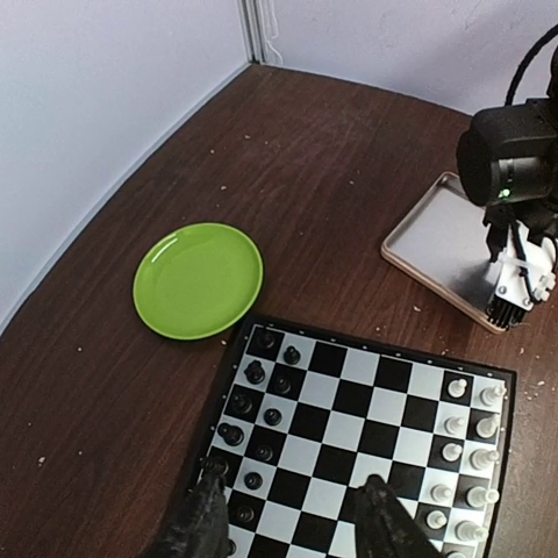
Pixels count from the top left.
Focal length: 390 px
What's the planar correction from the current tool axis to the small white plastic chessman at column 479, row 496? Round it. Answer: Right 16 cm, down 19 cm.
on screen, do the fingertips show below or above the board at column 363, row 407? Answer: Below.
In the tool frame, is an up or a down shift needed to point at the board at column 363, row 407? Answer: Down.
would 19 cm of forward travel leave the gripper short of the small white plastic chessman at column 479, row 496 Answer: Nope.
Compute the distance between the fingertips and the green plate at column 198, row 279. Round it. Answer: 37 cm.
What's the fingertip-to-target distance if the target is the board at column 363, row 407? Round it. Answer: 26 cm.
